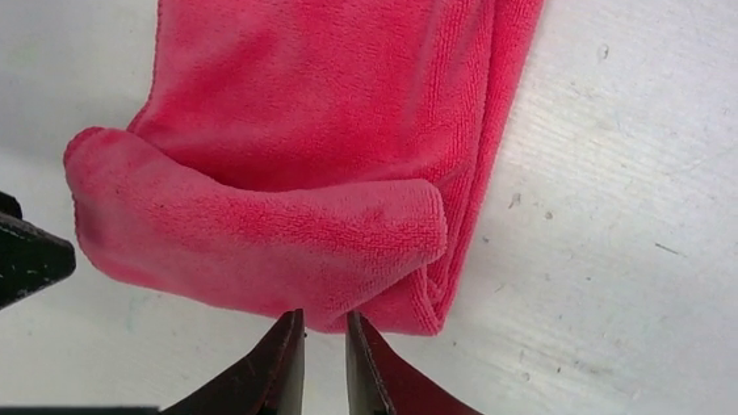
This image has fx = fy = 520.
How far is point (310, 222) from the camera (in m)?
0.172
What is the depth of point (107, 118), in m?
0.243
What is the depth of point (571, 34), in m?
0.199
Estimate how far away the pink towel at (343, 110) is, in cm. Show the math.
Physical size ≈ 14.8 cm
Edge pixels: (155, 61), (494, 150)
Apparent size = sqrt((494 - 155)^2 + (150 - 61)^2) = 350 px
Distance from the camera = focal length * physical size / apparent size = 520 * 14.8 / 350 = 22.0 cm
